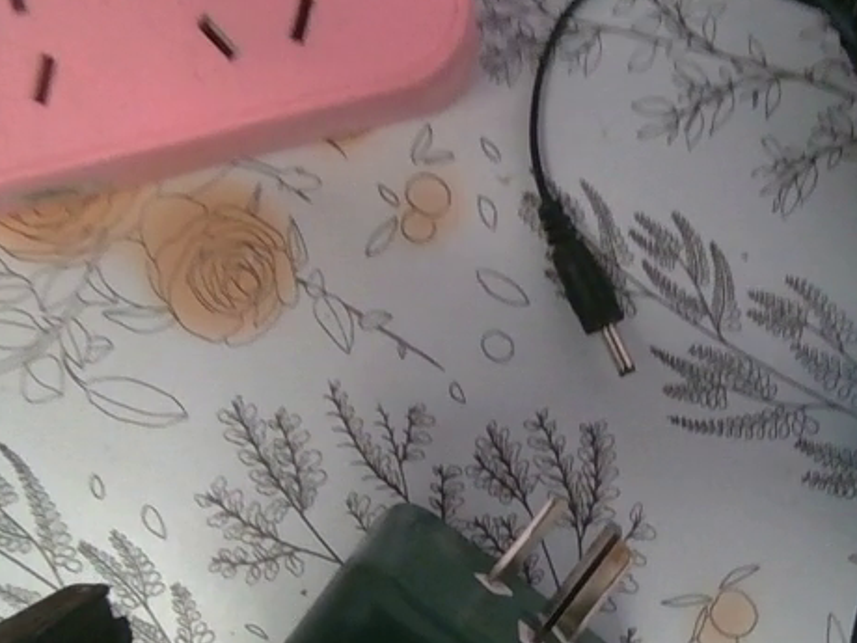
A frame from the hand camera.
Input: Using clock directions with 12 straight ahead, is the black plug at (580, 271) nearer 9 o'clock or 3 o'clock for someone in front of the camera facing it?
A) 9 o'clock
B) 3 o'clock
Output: A)
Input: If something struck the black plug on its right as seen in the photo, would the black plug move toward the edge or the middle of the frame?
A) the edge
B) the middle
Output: B)
